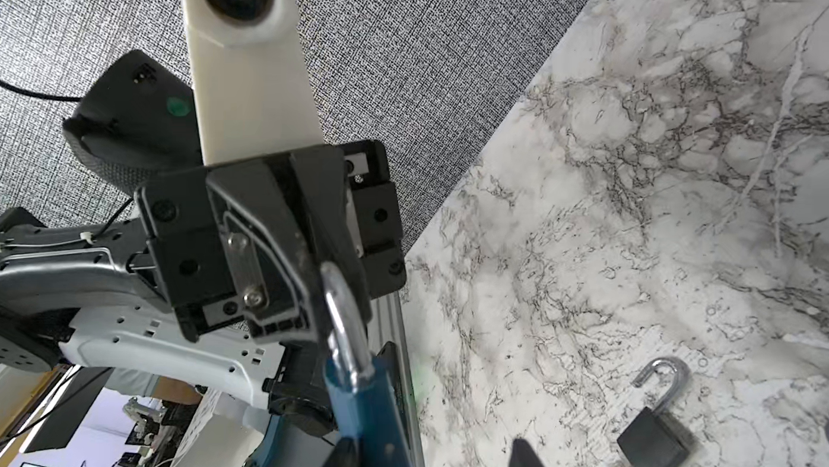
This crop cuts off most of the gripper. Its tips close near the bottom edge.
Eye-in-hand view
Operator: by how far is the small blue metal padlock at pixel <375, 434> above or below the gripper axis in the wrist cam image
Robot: 0.7 cm up.
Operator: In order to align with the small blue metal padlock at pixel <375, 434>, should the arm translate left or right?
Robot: Left.
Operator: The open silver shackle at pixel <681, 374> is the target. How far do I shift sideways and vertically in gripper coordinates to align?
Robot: 15.3 cm right, then 9.3 cm down.
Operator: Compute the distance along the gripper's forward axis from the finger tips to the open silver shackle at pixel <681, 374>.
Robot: 11.8 cm.
